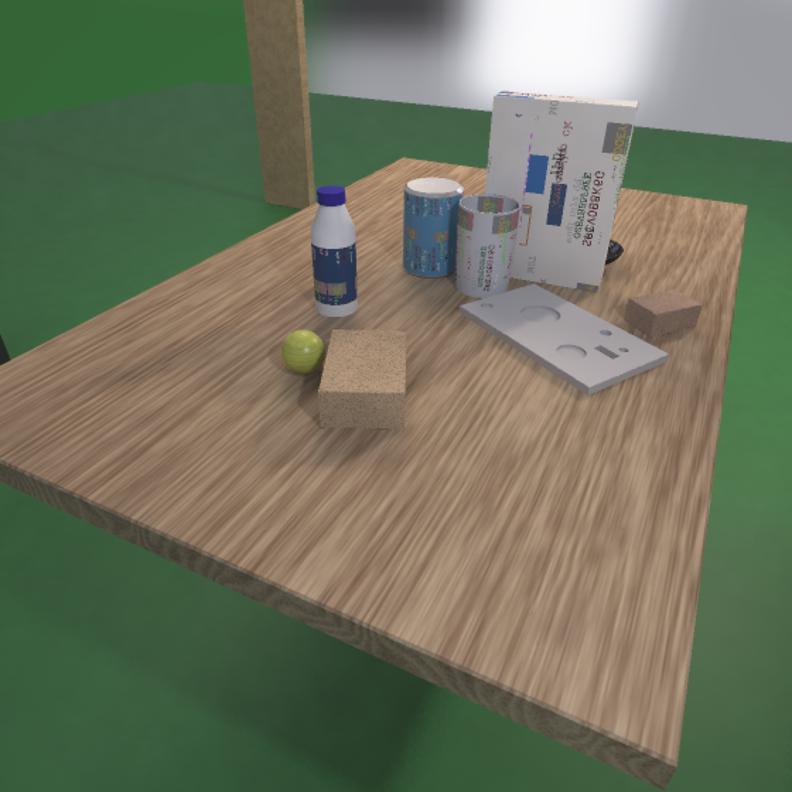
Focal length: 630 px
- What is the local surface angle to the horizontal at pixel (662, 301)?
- ~0°
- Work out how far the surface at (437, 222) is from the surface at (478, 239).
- ~6.9 centimeters
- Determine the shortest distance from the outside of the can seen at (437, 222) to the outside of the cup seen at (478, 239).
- ~1.2 centimeters
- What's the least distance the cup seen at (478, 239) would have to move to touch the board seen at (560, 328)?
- ~0.8 centimeters
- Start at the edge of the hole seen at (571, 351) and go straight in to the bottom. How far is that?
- ~0.3 centimeters
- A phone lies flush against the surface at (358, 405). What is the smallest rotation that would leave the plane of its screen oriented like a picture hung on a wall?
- ~0°
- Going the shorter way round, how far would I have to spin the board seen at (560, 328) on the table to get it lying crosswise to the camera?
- ~57°
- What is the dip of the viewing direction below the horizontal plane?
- ~35°
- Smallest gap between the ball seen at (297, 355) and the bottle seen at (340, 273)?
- ~9.5 centimeters
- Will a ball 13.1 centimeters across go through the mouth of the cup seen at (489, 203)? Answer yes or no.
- No
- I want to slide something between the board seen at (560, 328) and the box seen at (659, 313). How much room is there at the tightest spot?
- ~2.6 centimeters
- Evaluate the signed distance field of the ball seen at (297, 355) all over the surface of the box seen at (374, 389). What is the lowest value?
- ~0.6 centimeters
